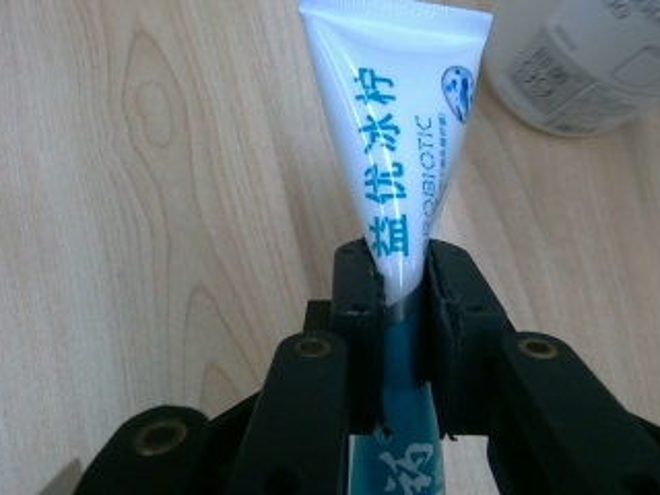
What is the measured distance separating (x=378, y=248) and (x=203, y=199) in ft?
0.314

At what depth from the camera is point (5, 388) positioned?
0.160 meters

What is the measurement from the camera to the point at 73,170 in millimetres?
167

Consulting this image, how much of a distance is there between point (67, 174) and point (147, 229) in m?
0.035

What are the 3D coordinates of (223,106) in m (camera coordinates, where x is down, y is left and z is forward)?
(-0.053, 0.039, 0.170)

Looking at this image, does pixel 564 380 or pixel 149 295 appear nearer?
pixel 564 380

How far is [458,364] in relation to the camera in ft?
0.248

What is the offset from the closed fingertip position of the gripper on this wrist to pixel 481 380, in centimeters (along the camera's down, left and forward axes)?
(1.5, -1.0, -3.6)

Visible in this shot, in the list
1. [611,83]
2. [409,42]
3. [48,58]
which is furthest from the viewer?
[48,58]

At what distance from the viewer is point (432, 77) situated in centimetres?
8.5

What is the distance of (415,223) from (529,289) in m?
0.099

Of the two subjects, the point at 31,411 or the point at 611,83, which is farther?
the point at 31,411

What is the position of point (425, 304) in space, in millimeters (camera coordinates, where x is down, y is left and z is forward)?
(12, -20, 93)

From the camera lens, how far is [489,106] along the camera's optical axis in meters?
0.171

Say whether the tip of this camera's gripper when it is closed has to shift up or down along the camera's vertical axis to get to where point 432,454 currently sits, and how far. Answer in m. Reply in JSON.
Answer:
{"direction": "down", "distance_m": 0.034}

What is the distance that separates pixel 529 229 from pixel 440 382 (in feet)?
0.349

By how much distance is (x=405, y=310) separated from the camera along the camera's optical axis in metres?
0.091

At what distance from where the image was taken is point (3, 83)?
0.553 feet

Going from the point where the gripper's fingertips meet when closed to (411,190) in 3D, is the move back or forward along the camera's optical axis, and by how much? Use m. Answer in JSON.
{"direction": "back", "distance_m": 0.024}

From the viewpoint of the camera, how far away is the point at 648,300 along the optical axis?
16.6 cm

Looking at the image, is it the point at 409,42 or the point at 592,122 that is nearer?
the point at 409,42

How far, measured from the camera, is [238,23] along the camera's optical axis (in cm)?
17.2

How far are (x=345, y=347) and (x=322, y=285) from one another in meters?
0.092

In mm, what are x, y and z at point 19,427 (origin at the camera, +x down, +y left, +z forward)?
(62, 106, 159)

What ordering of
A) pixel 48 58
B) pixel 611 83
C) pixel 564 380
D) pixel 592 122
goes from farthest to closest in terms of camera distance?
pixel 48 58 → pixel 592 122 → pixel 611 83 → pixel 564 380

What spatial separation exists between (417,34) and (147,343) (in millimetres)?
135

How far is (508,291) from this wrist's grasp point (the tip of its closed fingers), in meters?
0.075
